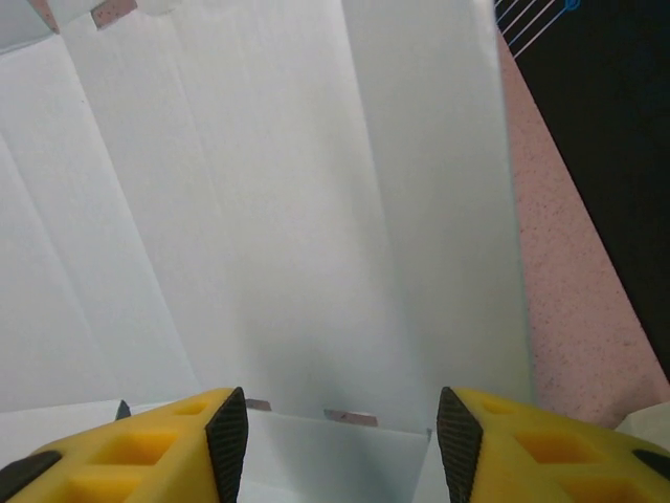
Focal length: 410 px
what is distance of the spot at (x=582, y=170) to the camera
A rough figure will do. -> Maybe 0.47 meters.
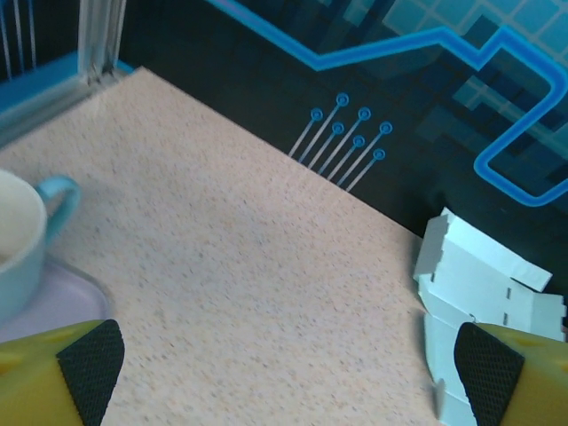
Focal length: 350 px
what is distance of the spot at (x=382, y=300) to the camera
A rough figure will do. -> Maybe 0.46 meters.
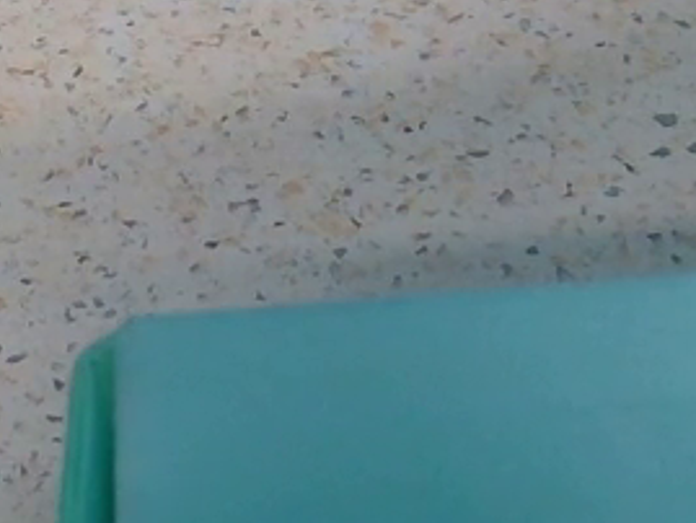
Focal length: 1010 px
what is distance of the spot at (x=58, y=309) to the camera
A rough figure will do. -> Maybe 0.17 meters.
